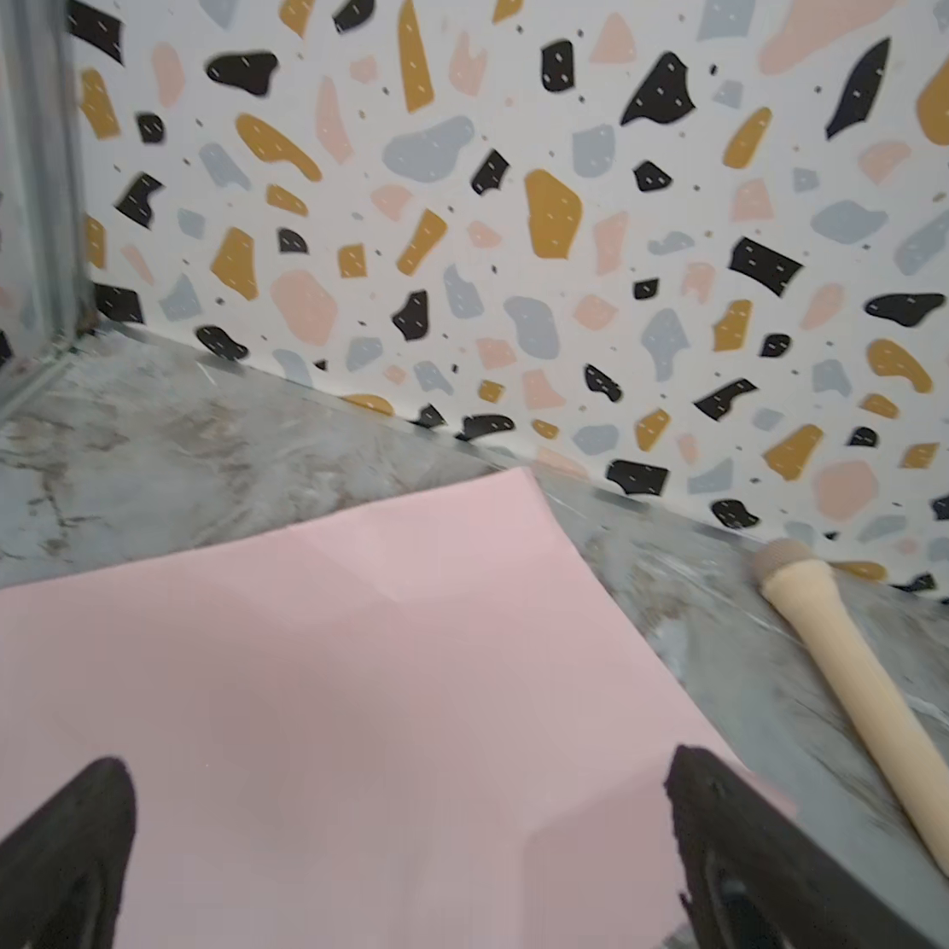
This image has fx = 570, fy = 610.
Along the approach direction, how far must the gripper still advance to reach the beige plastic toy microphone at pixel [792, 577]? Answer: 29 cm
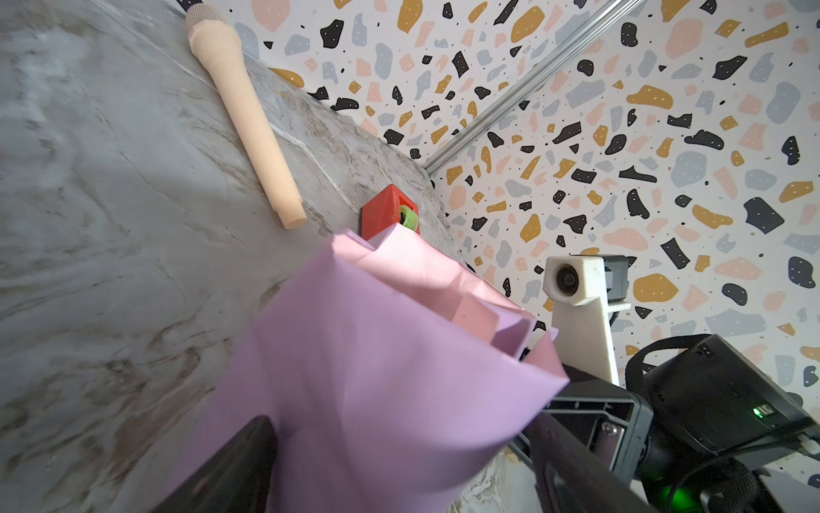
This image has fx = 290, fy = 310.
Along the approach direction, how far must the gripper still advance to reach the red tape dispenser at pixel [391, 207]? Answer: 31 cm
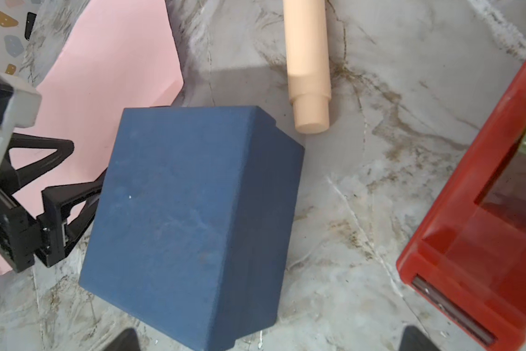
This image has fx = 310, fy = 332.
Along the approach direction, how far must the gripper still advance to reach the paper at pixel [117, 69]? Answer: 36 cm
